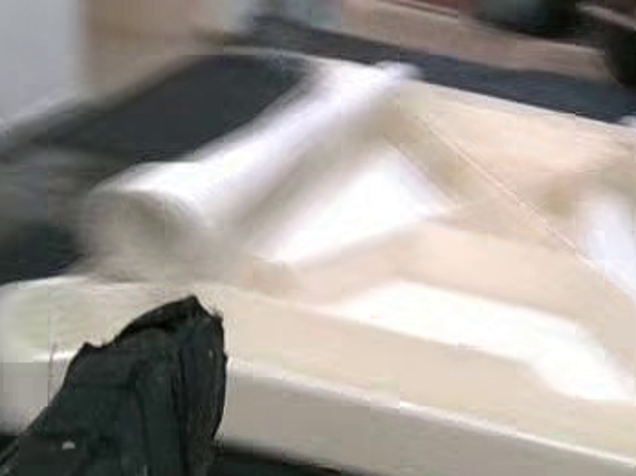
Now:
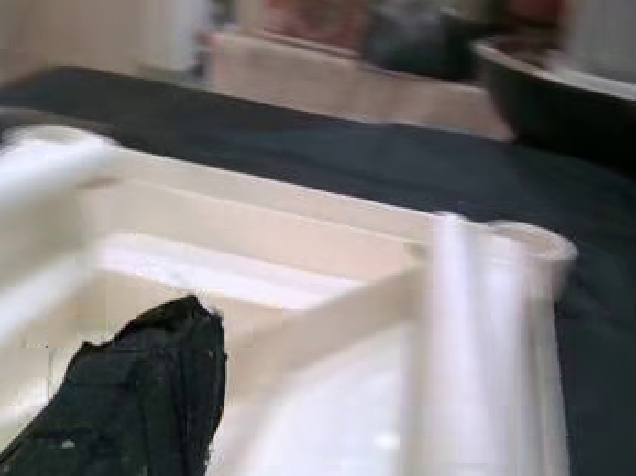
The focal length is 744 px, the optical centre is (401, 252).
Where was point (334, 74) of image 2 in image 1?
[450, 31]
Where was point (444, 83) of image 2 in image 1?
[545, 40]
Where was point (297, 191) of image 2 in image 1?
[526, 107]
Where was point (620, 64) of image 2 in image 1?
out of view
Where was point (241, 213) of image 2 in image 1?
[498, 119]
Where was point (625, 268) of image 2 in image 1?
out of view
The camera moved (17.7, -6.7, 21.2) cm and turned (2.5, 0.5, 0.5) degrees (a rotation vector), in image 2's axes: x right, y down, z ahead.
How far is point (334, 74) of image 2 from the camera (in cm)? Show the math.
Same point in image 1: (450, 31)
Lens distortion: small
Without the rotation = (450, 31) rotated by (-2.5, -0.5, -0.5) degrees = (441, 66)
Parallax in x = 441 - 334 = 107 px
Pixels from centre = 441 - 401 = 40 px
Depth = (focal length * move right - pixels from centre * move ahead) / parallax = (744 * 17.7 - 40 * 21.2) / 107 = (13168.8 - 848) / 107 = 12320.8 / 107 = 115.1 cm
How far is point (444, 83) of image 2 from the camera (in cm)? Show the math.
Same point in image 1: (545, 40)
Lens distortion: small
Without the rotation = (545, 40) rotated by (-2.5, -0.5, -0.5) degrees = (535, 74)
Parallax in x = 535 - 444 = 91 px
Pixels from centre = 535 - 401 = 134 px
Depth = (focal length * move right - pixels from centre * move ahead) / parallax = (744 * 17.7 - 134 * 21.2) / 91 = (13168.8 - 2840.8) / 91 = 10328 / 91 = 113.5 cm
